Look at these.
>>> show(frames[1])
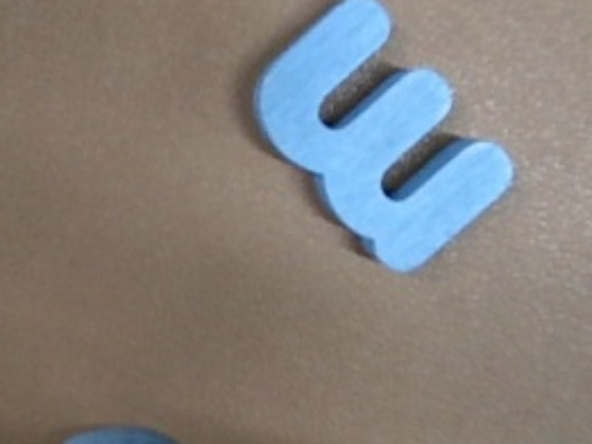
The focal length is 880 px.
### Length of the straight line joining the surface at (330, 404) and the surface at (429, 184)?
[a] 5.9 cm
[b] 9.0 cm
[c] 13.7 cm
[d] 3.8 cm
[d]

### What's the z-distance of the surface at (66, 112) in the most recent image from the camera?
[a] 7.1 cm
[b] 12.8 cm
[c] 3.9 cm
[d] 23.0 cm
[b]

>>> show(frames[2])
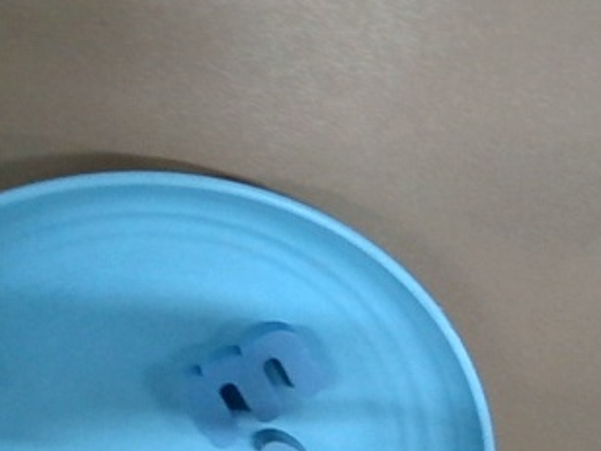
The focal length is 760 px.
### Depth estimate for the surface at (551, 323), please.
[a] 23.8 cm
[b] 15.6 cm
[a]

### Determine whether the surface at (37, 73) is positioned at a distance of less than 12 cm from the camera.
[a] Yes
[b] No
[b]

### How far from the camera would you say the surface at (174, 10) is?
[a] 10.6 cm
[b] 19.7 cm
[b]

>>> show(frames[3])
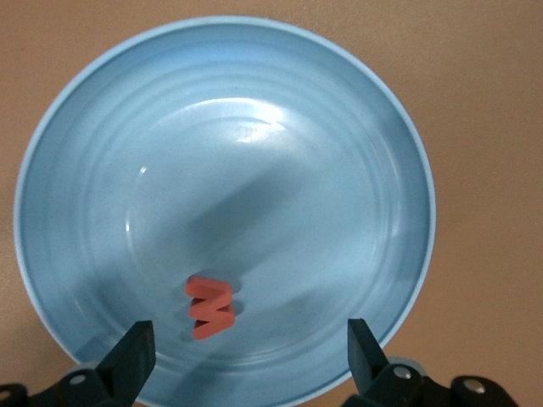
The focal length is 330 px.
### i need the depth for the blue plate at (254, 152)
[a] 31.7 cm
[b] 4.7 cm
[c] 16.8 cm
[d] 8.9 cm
[c]

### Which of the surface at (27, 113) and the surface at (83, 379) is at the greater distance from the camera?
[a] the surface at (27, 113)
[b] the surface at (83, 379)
[a]

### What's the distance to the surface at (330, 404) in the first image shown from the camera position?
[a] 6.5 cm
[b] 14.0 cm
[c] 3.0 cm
[b]

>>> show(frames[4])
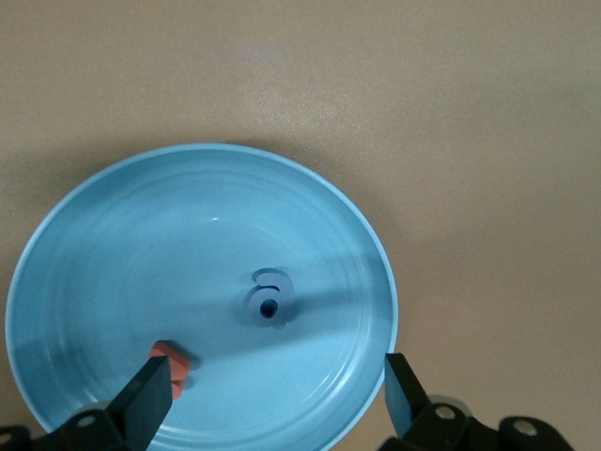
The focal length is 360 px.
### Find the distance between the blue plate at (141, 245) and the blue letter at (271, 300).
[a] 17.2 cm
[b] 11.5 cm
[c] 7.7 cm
[c]

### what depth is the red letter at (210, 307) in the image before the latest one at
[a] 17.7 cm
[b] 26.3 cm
[a]

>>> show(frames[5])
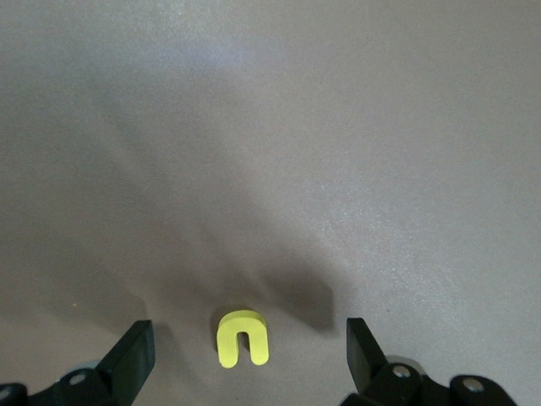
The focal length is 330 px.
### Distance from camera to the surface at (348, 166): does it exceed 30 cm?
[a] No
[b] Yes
[a]

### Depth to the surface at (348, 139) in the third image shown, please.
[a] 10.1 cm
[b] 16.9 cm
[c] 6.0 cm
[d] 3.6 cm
[b]

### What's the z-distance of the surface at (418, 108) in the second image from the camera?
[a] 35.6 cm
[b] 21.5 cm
[b]

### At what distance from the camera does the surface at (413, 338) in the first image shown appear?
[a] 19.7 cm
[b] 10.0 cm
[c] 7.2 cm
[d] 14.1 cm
[d]

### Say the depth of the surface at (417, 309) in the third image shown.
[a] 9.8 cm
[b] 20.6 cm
[b]

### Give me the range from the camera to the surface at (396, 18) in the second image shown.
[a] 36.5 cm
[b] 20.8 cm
[b]

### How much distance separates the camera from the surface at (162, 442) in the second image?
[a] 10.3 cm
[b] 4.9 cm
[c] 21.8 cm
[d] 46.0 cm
[c]

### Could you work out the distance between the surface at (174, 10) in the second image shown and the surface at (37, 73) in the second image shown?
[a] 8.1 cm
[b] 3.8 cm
[b]

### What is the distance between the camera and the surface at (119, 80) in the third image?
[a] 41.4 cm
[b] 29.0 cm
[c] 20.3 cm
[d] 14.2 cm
[d]

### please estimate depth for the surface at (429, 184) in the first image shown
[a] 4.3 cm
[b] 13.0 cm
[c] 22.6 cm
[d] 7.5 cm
[b]

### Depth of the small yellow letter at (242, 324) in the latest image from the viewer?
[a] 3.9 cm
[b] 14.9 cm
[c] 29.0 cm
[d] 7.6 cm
[b]

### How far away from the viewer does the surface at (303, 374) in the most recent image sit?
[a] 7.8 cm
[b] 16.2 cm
[b]

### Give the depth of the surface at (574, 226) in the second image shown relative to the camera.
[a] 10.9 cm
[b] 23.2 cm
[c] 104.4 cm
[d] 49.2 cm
[b]

